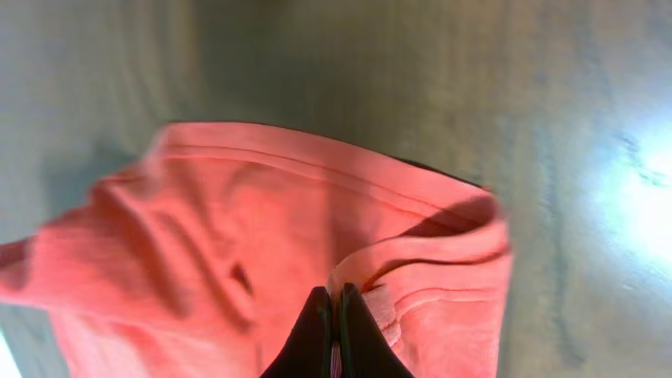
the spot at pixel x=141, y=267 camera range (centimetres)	16.3
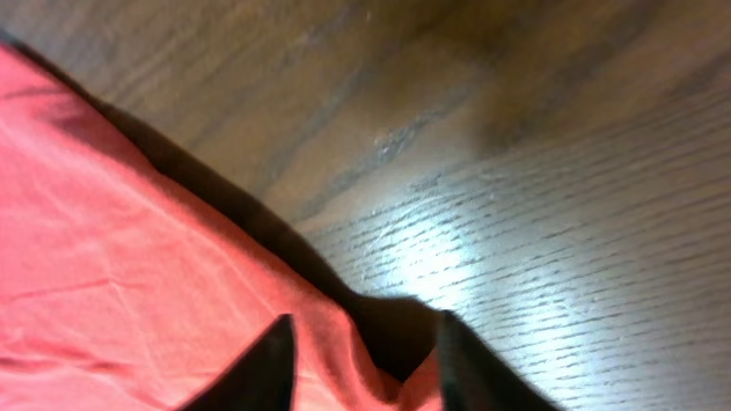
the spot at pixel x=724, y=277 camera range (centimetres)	12.0
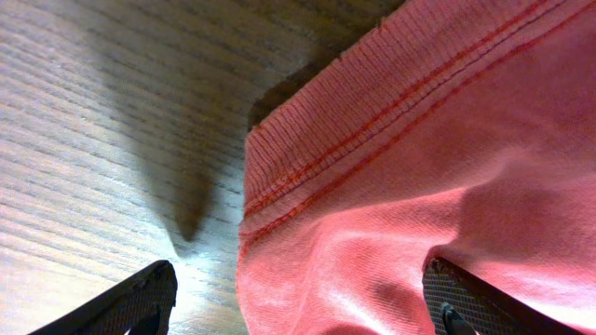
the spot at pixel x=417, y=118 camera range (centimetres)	6.9
